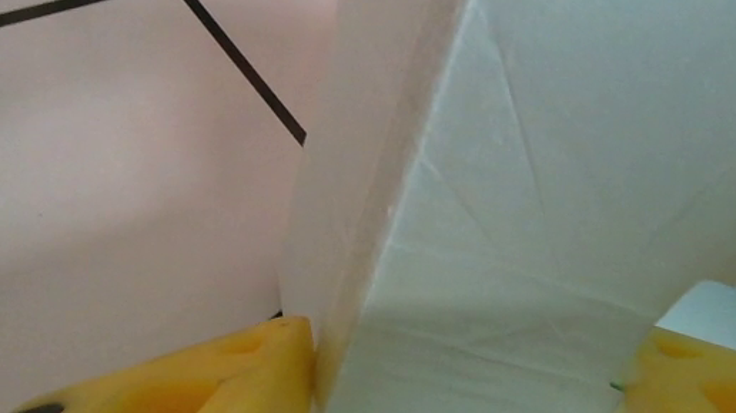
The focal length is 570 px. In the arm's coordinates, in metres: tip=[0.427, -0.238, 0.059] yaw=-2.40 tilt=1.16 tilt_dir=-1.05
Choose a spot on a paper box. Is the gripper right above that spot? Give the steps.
Paper box: pixel (598, 60)
Spot straight below the gripper: (459, 347)
Gap right in the image ≈ -0.011 m, after correcting for the viewing angle (in raw pixels, the point is right of the landing spot)
Gap up in the image ≈ 0.014 m
Image right, in the arm's axes = (cos(yaw), sin(yaw)) = (cos(-2.40), sin(-2.40)) = (-0.737, -0.675)
Image up, in the arm's axes = (-sin(yaw), cos(yaw)) = (0.675, -0.737)
Move = gap right × image right + gap up × image up = -0.011 × (-0.737, -0.675) + 0.014 × (0.675, -0.737) = (0.018, -0.003) m
Goal = tip + move = (0.427, -0.238) + (0.018, -0.003) = (0.445, -0.241) m
Length of the move = √(0.018² + (-0.003)²) = 0.018 m
Lined up (within 0.02 m)? 0.018 < 0.02, so yes
